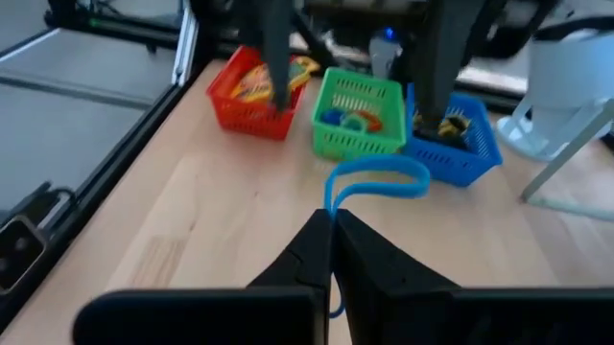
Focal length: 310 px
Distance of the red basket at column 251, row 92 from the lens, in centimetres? 42.0
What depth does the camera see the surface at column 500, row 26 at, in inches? 6.4
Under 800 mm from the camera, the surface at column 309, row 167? yes
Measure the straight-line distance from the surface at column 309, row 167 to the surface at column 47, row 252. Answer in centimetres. 26.4
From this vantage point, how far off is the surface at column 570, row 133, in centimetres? 43.7
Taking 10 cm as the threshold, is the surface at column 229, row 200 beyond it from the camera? yes
